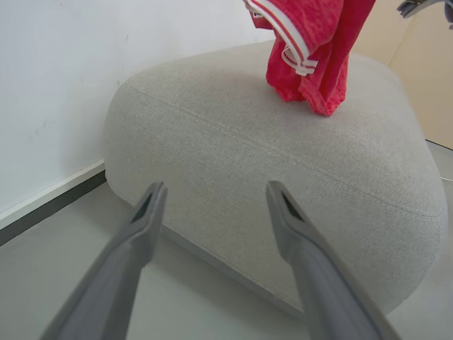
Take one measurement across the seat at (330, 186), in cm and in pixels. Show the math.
True size: about 49.8 cm
Endpoints: (144, 70), (440, 254)
Apparent size = sqrt((440 - 144)^2 + (254 - 70)^2) = 349 px
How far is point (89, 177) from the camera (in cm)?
59.7
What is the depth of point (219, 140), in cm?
34.1
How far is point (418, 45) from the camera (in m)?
1.102
